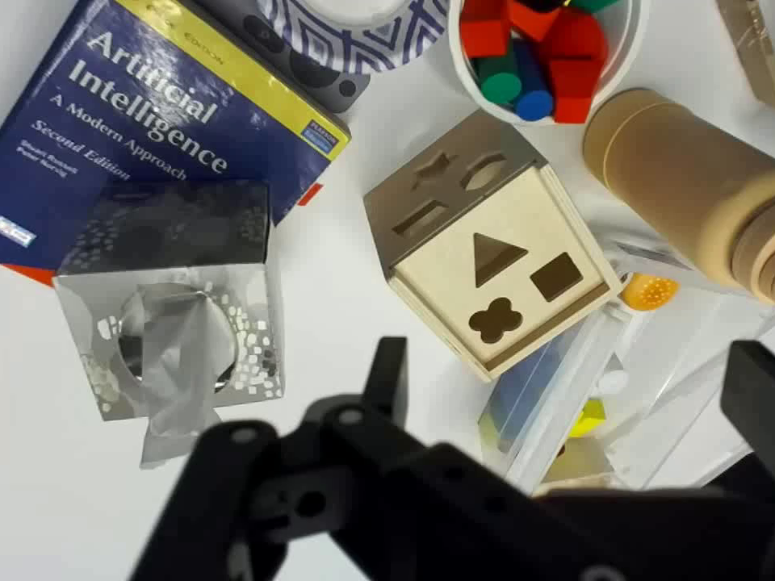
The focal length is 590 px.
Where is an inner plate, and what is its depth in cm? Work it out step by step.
Pixel: (361, 45)
Edge pixels: (282, 37), (438, 37)
Apparent size = 438 - 282 = 156 px
Physical size ~ 11.1 cm
Depth = focal length * physical size / apparent size = 590 * 11.1 / 156 = 42.0 cm
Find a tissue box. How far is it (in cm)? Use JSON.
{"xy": [178, 235], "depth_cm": 36.9}
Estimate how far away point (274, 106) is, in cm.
42.7
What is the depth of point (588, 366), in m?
0.59
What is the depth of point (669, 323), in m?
0.73
